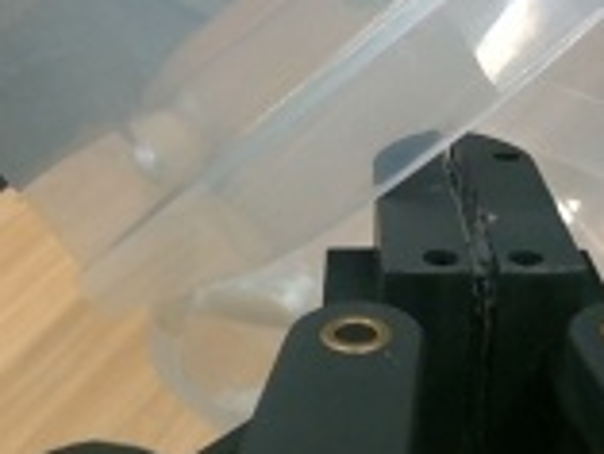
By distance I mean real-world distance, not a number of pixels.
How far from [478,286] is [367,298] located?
1.4 cm

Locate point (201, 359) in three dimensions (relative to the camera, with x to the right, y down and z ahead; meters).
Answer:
(-0.040, 0.054, 0.350)

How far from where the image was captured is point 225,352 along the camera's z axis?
13.87 inches

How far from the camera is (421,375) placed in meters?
0.073

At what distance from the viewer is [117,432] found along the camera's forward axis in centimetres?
33.5

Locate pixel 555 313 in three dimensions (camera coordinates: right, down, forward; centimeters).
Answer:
(2.7, 0.9, 8.5)

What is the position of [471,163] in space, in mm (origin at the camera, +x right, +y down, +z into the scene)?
(24, -9, 118)

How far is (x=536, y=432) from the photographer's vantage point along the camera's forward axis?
0.089 metres

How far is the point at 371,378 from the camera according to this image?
0.072 meters

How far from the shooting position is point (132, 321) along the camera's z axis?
37.4 cm

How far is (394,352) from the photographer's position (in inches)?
2.97

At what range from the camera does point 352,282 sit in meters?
0.097

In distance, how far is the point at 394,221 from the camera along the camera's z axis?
0.098 metres
